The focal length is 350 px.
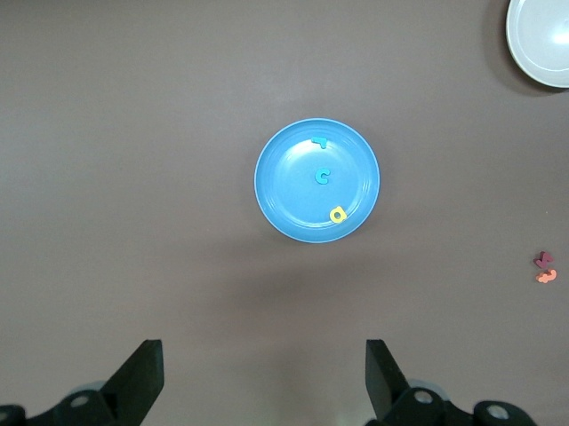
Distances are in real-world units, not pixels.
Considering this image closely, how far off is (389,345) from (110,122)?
61.3 cm

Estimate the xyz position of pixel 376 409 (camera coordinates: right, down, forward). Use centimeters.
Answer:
(3.3, 7.2, 12.8)

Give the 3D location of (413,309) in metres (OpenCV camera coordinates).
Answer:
(0.223, 0.163, 0.604)

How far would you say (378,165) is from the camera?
1.847 ft

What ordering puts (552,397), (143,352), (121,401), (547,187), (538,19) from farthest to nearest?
1. (552,397)
2. (547,187)
3. (538,19)
4. (143,352)
5. (121,401)

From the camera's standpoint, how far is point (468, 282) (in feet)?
1.948

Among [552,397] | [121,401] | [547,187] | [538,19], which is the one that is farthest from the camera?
[552,397]

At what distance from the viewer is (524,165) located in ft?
1.831

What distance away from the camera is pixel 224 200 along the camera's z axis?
57.6 centimetres

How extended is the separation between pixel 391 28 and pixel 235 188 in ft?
1.145

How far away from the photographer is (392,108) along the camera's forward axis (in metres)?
0.546

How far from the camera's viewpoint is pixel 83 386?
25.29 inches

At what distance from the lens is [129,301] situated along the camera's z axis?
2.006 feet

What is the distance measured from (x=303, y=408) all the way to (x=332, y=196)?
0.403 m

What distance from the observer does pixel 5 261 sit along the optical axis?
0.602m

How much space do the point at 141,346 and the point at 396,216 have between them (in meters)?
0.501

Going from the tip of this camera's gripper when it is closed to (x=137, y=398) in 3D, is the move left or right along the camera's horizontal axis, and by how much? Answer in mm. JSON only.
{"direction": "left", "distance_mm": 44}

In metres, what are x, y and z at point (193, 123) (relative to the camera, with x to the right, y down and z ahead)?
(-0.152, -0.151, 0.555)

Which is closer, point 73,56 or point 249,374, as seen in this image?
point 73,56

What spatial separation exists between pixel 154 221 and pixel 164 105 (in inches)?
7.59

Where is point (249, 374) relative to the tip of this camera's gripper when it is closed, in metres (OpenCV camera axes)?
(-0.060, 0.228, 0.468)

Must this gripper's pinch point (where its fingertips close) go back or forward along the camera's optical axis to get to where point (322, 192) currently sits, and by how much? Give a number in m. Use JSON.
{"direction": "forward", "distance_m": 0.401}

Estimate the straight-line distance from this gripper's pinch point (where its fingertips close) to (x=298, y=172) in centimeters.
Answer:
41.9

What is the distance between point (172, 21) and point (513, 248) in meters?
0.669

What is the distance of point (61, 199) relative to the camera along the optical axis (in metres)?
0.581

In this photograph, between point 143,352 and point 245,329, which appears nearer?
point 143,352

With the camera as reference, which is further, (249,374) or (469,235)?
(249,374)
